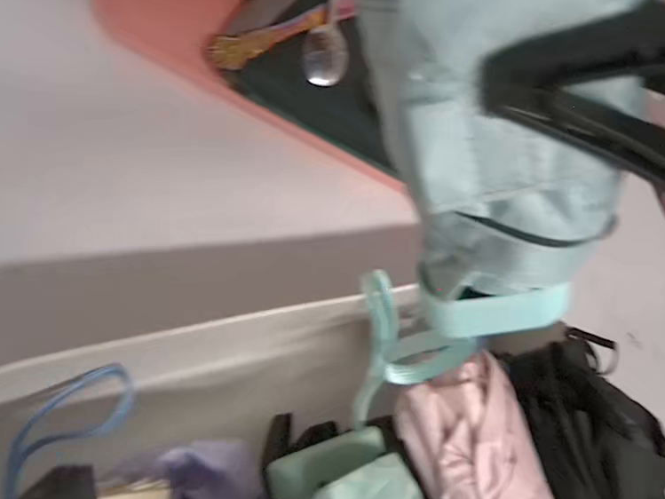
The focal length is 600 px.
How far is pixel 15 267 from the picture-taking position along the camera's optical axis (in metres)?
0.307

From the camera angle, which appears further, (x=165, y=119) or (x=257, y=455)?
(x=165, y=119)

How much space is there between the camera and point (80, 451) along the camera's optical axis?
296 millimetres

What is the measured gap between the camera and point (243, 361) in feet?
1.149

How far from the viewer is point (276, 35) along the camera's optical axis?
17.42 inches

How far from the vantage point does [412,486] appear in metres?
0.275

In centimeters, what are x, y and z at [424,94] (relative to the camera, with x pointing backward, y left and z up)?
(-12.7, -2.1, 3.2)

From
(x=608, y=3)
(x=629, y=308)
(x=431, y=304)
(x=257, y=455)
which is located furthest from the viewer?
(x=629, y=308)

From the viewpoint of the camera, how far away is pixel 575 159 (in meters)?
0.136

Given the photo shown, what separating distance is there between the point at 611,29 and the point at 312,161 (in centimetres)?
33.2

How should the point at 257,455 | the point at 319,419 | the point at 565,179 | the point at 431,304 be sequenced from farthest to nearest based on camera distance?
the point at 319,419
the point at 257,455
the point at 431,304
the point at 565,179

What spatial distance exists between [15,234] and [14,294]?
28 mm

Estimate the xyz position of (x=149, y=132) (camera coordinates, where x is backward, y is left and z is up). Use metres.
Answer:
(-0.369, 0.109, 0.069)

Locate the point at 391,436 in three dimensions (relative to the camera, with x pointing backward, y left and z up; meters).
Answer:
(-0.320, -0.032, -0.086)

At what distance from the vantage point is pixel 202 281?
35.7 centimetres

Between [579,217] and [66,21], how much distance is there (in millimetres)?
333

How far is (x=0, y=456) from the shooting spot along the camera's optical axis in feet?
0.921

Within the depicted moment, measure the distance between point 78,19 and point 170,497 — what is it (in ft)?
0.893

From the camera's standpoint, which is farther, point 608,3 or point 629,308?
point 629,308

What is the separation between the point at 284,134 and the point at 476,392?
22.2 centimetres

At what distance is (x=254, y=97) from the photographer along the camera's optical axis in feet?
1.332

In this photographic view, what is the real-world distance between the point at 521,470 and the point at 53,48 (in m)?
0.330

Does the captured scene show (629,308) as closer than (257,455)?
No
